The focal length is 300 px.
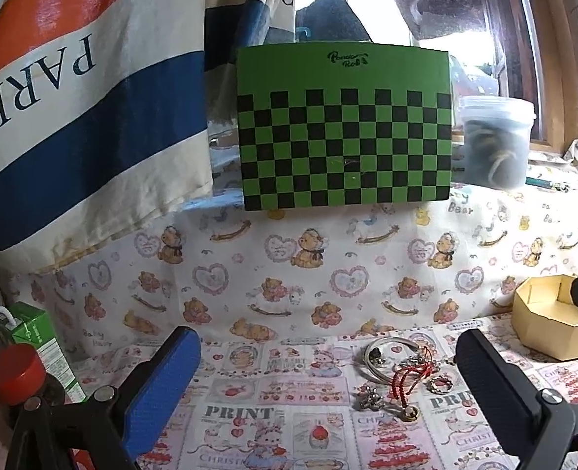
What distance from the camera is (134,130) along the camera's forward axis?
191 mm

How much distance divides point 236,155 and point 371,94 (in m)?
0.201

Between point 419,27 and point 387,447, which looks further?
point 419,27

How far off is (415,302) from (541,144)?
399mm

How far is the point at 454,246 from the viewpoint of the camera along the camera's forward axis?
0.266m

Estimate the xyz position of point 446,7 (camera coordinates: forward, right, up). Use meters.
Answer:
(1.076, 0.767, 1.197)

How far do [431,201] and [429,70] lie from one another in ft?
0.364

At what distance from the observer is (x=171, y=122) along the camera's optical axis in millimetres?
200

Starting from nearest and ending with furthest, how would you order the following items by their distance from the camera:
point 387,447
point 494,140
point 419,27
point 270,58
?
point 387,447 → point 270,58 → point 494,140 → point 419,27

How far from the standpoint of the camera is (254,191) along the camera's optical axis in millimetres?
235

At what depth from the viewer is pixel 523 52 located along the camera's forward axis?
61.9 centimetres

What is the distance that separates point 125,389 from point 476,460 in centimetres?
20.2

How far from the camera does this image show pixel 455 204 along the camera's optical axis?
0.253m

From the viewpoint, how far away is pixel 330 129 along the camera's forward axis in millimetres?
217

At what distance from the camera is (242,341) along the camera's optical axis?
302 mm

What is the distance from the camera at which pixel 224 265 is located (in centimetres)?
27.7

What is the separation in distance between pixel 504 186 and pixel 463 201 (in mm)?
73

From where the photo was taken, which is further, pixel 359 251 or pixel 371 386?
pixel 359 251

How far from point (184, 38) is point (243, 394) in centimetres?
28.4

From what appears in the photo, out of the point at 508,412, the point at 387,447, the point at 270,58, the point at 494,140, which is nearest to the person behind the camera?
the point at 508,412

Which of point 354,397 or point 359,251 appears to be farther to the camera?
point 359,251

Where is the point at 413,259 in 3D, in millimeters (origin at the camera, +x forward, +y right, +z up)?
(270, 118, -24)

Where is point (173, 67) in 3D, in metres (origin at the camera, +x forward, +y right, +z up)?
(0.188, -0.089, 0.123)
